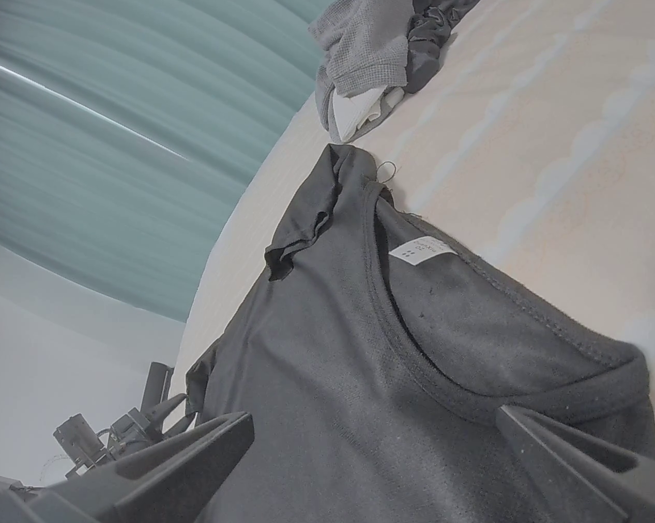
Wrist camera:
### Verify: the surface at x=258, y=493 has smaller depth from the camera than the surface at x=606, y=379.
no

### The surface at x=374, y=375 — depth in centimeters? No need to be exact.
The surface at x=374, y=375 has a depth from the camera of 14 cm.

### Check whether the distance from the camera to the surface at x=134, y=297 exceeds 380 cm.
no

### Tell me how far into the scene the surface at x=366, y=350 sits, measured from the camera. (Unit: centimeters) No need to be exact.
Relative to the camera, the surface at x=366, y=350 sits at a depth of 15 cm.

### Estimate depth: the surface at x=525, y=505. (Unit: centimeters) No need to be exact.
The picture puts the surface at x=525, y=505 at a depth of 5 cm.

### At what distance from the camera does the surface at x=530, y=281 appear in centimeters? No need to be exact.
From the viewpoint of this photo, the surface at x=530, y=281 is 9 cm away.

